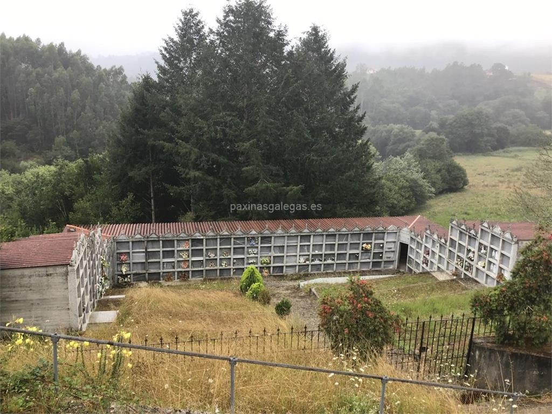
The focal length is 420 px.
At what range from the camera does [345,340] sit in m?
8.06

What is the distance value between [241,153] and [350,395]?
706 inches

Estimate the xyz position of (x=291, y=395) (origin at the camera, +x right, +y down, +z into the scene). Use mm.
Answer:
(230, 2737, 6137)

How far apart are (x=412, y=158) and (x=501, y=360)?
33819 millimetres

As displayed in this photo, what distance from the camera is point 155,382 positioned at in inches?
252

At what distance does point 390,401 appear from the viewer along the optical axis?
624 centimetres

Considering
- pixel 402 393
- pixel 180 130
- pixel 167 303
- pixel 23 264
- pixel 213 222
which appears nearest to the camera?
pixel 402 393

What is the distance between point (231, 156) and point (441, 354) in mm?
16909

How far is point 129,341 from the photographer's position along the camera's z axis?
7.96 metres

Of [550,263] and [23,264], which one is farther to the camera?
[23,264]

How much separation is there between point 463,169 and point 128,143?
107ft

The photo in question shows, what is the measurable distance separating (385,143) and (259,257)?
57356 millimetres

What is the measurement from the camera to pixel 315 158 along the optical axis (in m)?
23.4

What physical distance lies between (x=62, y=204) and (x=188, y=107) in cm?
1041

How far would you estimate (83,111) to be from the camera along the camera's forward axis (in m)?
65.9

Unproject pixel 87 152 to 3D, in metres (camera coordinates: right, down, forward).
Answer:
(-26.36, -7.63, 59.09)

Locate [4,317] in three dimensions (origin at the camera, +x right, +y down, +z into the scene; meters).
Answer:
(-6.56, 2.66, 10.22)

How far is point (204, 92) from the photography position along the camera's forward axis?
22625 millimetres

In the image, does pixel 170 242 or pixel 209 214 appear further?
pixel 209 214

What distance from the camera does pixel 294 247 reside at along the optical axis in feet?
62.0

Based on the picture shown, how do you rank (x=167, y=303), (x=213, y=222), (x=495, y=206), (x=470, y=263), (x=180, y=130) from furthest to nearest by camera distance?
1. (x=495, y=206)
2. (x=180, y=130)
3. (x=213, y=222)
4. (x=470, y=263)
5. (x=167, y=303)

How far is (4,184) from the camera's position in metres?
36.2

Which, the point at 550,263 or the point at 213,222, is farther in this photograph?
the point at 213,222
